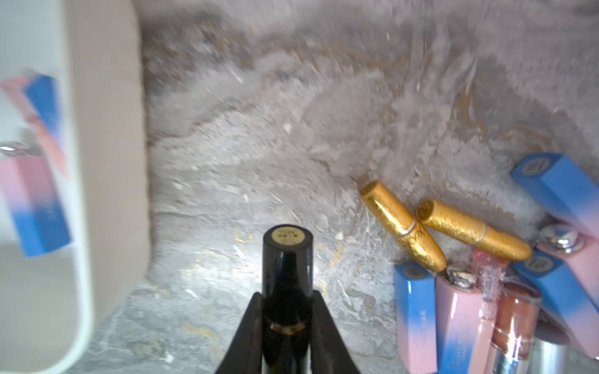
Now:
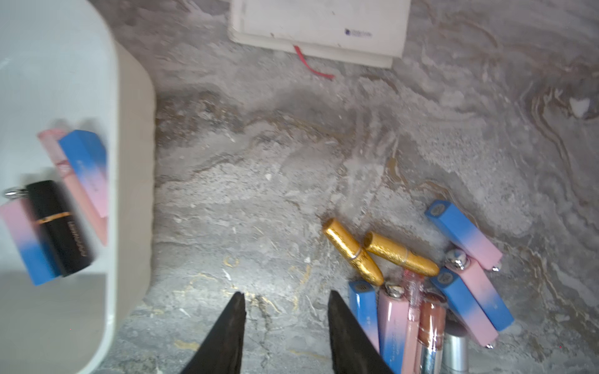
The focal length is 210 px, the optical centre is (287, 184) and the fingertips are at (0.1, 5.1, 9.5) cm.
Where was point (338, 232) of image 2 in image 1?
[382, 201]
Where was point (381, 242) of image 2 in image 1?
[446, 213]
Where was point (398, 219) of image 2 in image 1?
[468, 182]
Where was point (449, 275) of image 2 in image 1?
[546, 260]
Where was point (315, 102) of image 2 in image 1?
[352, 16]
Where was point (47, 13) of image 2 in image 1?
out of view
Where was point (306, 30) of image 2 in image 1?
out of view
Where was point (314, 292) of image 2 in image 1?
[348, 277]
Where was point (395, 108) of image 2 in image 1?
[474, 16]
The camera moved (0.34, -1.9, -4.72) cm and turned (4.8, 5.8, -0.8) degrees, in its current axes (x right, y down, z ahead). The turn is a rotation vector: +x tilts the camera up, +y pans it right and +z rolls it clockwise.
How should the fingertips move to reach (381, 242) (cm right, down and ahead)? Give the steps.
Match in image 1: (446, 213)
Lens distortion: small
With the camera's turn undone = (446, 213) rotated by (-4.8, -5.8, 0.8) degrees = (416, 231)
Parallax in x = 416 − 381 = 35 px
Pixels from centre = 416 − 287 = 129 px
Depth = (focal length × move right − pixels from centre × move ahead) / parallax = (210 × 0.34 − 129 × (-4.72)) / 35 = (71.4 − (-608.88)) / 35 = 680.28 / 35 = 19.4 cm
Right of the camera ≈ 8.7 cm
Down from the camera ≈ 5.0 cm
From the fingertips = (right, down, depth) − fingertips = (8.7, 5.0, 19.4) − (0.1, 5.1, 9.5) = (8.6, -0.1, 9.9) cm
Would closing now pinch that exact spot? no
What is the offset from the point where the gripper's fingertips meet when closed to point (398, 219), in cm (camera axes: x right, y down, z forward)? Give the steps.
Match in image 1: (468, 182)
Lens distortion: small
With the camera's turn undone = (468, 182) rotated by (-4.8, -5.8, 0.8) degrees = (434, 201)
Parallax in x = 434 − 398 = 36 px
Pixels from centre = 434 − 287 = 147 px
Depth = (focal length × move right − pixels from centre × move ahead) / parallax = (210 × 0.34 − 147 × (-4.72)) / 36 = (71.4 − (-693.84)) / 36 = 765.24 / 36 = 21.3 cm
Right of the camera ≈ 11.3 cm
Down from the camera ≈ 3.3 cm
From the fingertips = (right, down, depth) − fingertips = (11.3, 3.3, 21.3) − (0.1, 5.1, 9.5) = (11.2, -1.8, 11.8) cm
Would closing now pinch that exact spot? no
